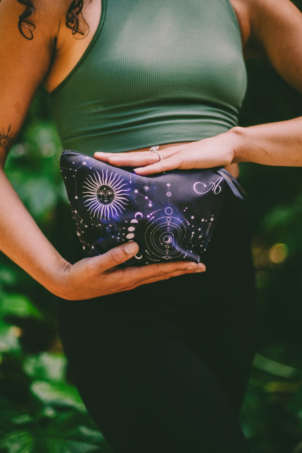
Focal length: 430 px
The depth at the cosmetic pouch @ (144,208) is 52.3 cm.
Along its longest axis, the cosmetic pouch @ (144,208) measures 21.5 cm.
